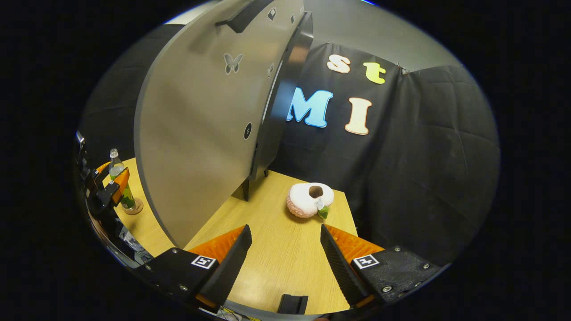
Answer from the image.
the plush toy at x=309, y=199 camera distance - 45.9cm
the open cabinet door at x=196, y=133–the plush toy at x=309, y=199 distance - 40.7cm
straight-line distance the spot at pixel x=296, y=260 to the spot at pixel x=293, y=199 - 22.7cm
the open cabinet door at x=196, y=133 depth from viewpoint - 14.1cm
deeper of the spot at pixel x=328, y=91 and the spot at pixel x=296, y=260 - the spot at pixel x=328, y=91
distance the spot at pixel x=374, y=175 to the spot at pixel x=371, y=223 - 33.9cm
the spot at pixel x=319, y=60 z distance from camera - 77.6cm
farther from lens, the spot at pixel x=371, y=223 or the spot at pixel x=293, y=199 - the spot at pixel x=371, y=223
